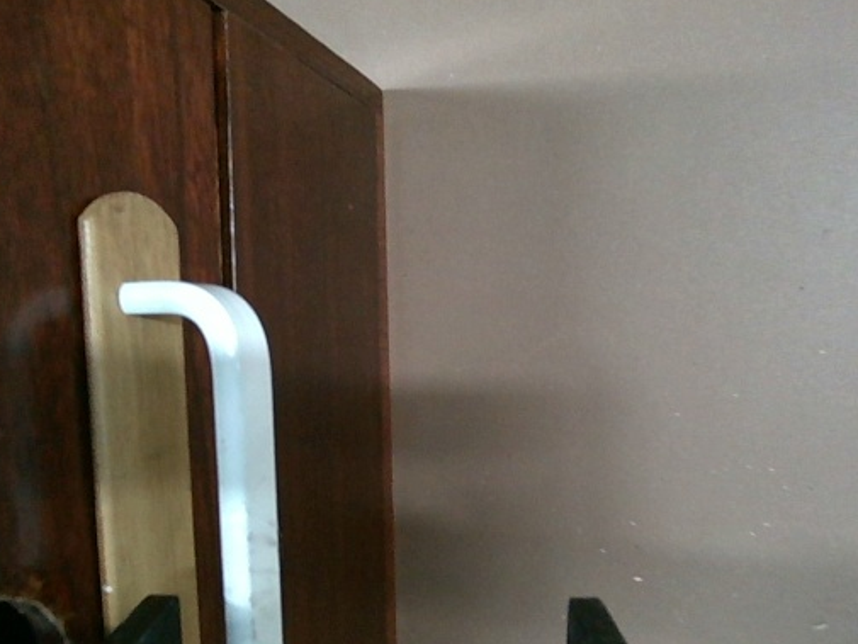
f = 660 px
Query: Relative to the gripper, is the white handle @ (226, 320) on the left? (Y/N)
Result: Y
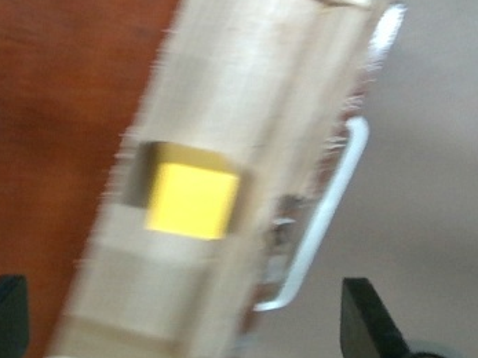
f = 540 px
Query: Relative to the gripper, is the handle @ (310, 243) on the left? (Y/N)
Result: N
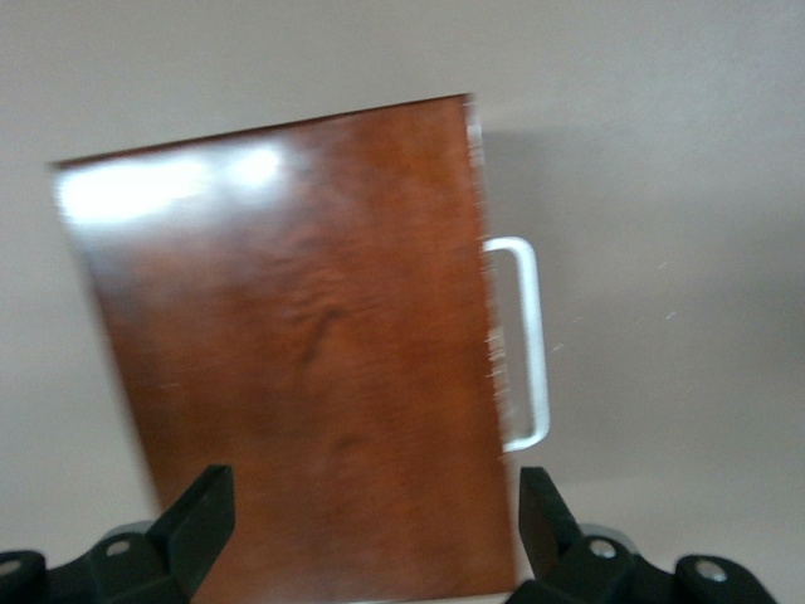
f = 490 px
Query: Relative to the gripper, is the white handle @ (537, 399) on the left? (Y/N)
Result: N
